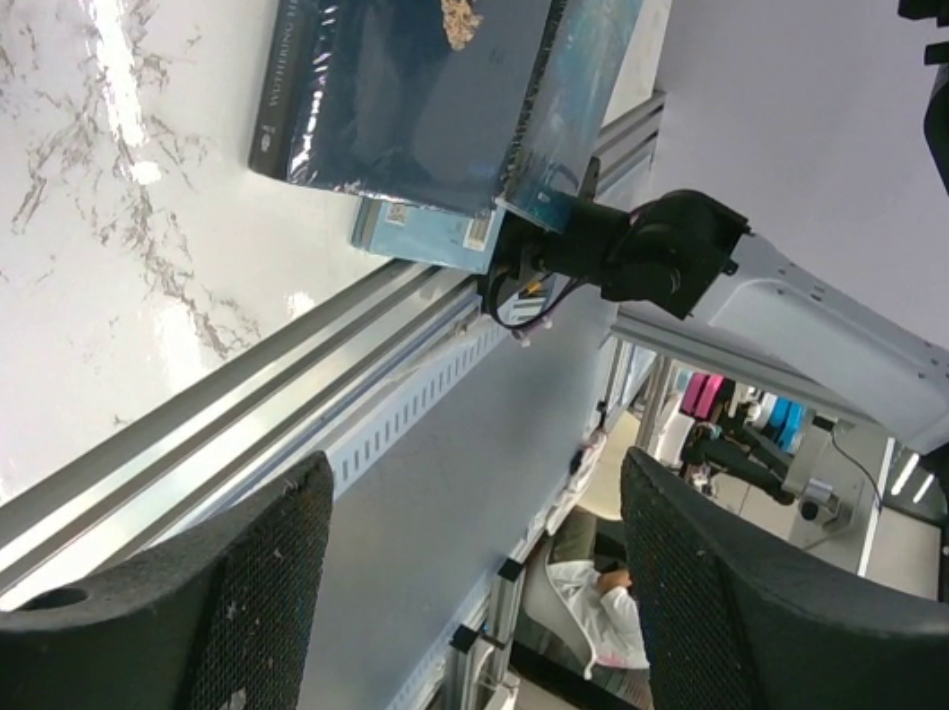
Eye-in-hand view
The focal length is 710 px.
Query: Determine the vector, in inches, from the camera's origin to the barcode sticker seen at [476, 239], with components along x forward, y right, z down.
Result: (17.9, -0.1, -3.3)
Query: how far is the navy book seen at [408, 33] from the camera along each axis (x forward, y right, z down)? give three numbers in inches.
Result: (11.5, -1.2, -5.5)
